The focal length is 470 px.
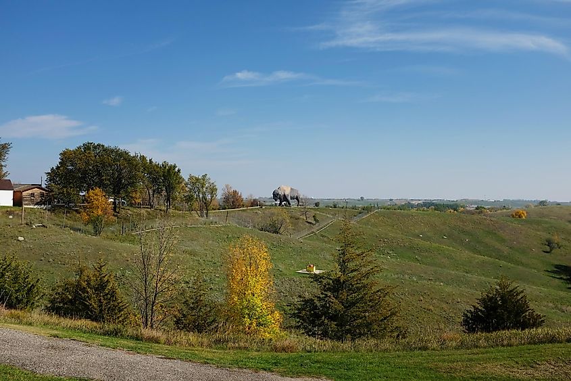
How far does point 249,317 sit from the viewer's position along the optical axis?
89.7 ft

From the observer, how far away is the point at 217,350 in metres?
16.3

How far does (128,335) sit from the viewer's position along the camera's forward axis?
57.7 feet

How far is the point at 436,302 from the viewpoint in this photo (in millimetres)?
42781

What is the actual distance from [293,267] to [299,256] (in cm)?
612

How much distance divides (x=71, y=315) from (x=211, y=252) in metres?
27.5

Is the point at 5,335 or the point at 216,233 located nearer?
the point at 5,335

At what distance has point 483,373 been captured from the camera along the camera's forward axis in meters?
13.1

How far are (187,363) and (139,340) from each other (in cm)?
414

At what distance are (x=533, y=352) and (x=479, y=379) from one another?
3204 millimetres

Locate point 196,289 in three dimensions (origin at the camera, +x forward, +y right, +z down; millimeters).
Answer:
(26953, -5082, 5702)

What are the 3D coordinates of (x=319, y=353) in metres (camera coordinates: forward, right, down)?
(16.23, 1.17, 5.63)

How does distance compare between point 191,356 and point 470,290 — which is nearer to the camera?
point 191,356

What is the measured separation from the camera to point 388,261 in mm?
63375

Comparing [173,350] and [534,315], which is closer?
[173,350]

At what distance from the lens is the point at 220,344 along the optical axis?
17.4m

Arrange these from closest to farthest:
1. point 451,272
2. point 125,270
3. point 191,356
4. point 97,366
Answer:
point 97,366, point 191,356, point 125,270, point 451,272

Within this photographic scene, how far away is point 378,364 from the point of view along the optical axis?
14.4 metres

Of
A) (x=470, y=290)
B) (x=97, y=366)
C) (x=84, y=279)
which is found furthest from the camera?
(x=470, y=290)

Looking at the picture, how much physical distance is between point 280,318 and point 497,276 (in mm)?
49162

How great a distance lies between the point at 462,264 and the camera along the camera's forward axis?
69.8m

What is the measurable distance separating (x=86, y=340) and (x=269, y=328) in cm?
1309

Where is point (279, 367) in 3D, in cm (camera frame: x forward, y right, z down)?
(1389, -18, 524)
